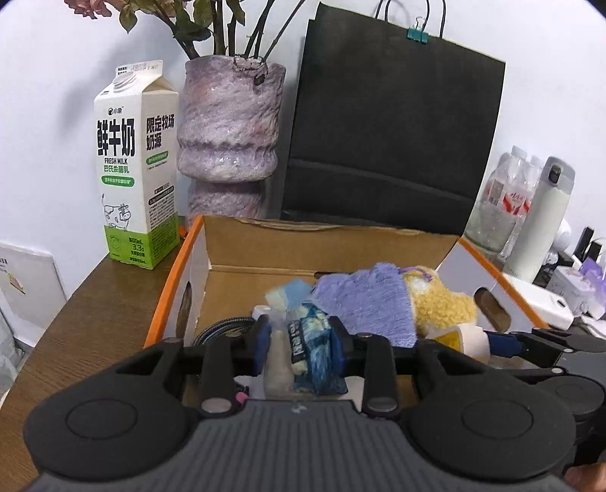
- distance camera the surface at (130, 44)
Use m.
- 0.31 meters.
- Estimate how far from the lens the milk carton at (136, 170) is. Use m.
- 0.24 meters.
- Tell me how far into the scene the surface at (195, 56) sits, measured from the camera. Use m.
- 0.25 meters.
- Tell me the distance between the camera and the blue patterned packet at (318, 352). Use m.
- 0.13 meters.
